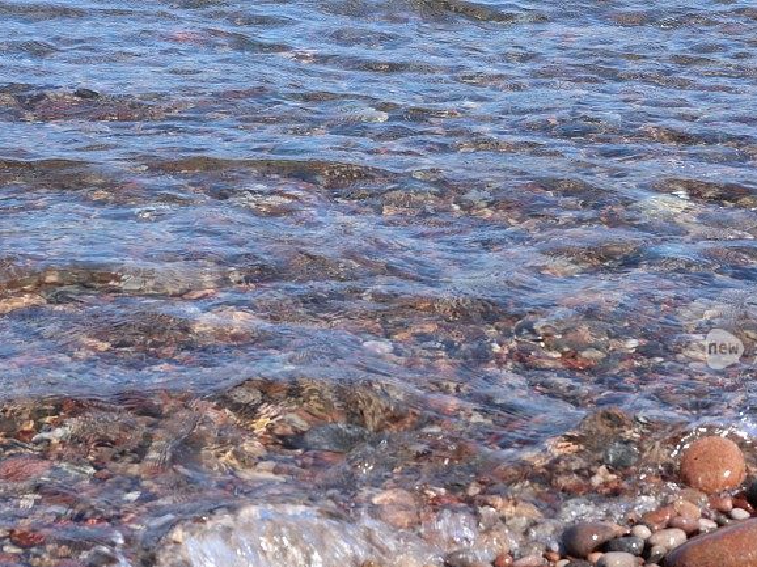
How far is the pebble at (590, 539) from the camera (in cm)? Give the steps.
Edges: (564, 553), (613, 524)
Actual size ≈ 19.4 cm
Size in the image = sqrt((613 - 564)^2 + (553 - 524)^2) = 57 px
Focal length ≈ 1230 px
Distance from the camera = focal length * actual size / size in the image = 1230 * 19.4 / 57 = 418.6 cm
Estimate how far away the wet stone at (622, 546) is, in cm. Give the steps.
Edges: (605, 544), (644, 548)
Actual size ≈ 13.2 cm
Size in the image = sqrt((644 - 605)^2 + (548 - 544)^2) = 39 px
Distance from the camera = focal length * actual size / size in the image = 1230 * 13.2 / 39 = 416.3 cm
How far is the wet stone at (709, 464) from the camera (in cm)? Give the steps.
Edges: (679, 466), (747, 467)
Actual size ≈ 25.5 cm
Size in the image = sqrt((747 - 679)^2 + (467 - 466)^2) = 68 px
Distance from the camera = focal length * actual size / size in the image = 1230 * 25.5 / 68 = 461.2 cm
